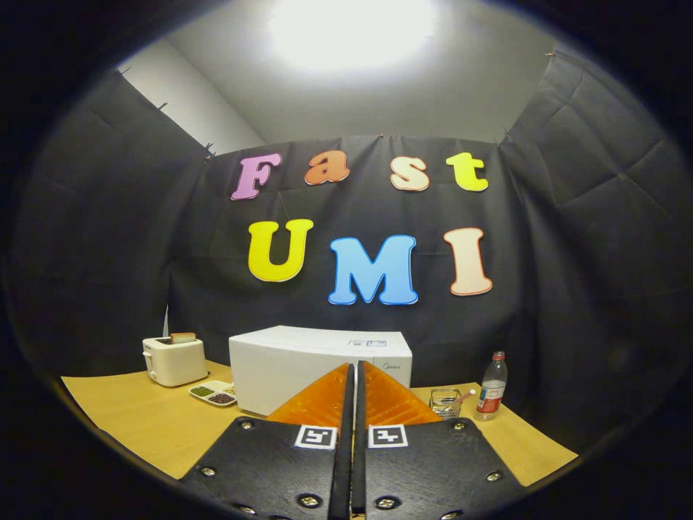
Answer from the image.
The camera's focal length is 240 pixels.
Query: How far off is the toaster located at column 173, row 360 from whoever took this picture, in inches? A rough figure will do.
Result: 20 in.
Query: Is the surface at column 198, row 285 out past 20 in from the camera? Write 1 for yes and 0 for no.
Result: 1
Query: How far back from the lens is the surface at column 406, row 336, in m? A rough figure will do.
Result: 0.76 m.
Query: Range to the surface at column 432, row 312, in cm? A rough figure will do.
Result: 77 cm.
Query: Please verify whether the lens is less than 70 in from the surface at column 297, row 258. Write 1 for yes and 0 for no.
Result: 1
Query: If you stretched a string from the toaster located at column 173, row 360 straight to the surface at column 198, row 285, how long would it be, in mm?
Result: 521 mm.
